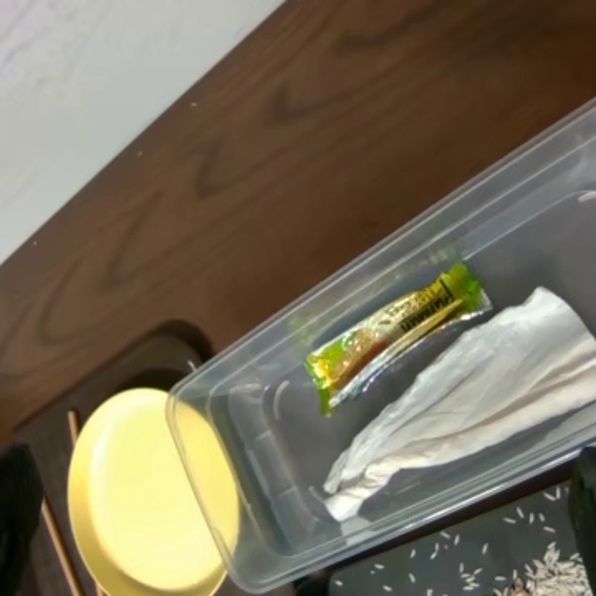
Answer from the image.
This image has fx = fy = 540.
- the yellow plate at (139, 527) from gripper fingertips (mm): 437
